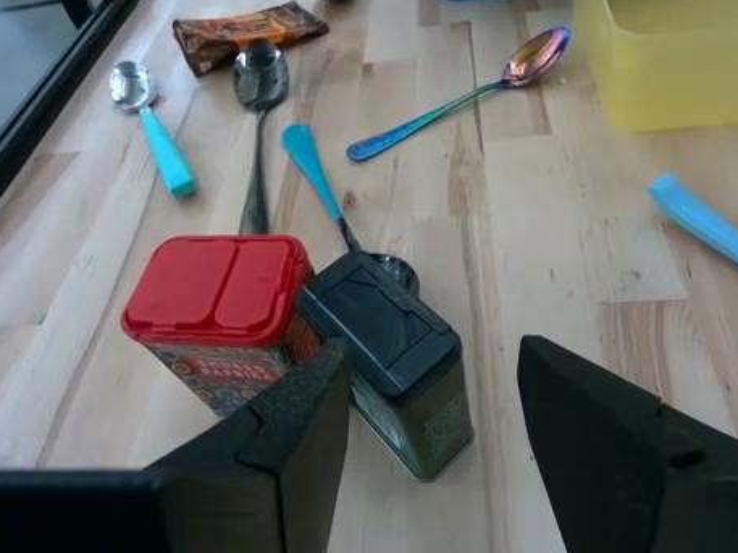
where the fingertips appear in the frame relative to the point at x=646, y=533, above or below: above
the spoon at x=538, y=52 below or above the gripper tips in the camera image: above
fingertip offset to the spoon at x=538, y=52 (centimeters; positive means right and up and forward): (9.2, 7.2, 28.9)
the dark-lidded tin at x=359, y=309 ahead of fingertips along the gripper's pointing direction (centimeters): 6.1
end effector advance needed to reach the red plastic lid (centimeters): 8.0
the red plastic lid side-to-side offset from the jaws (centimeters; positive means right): -7.2
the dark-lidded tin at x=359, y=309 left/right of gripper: left
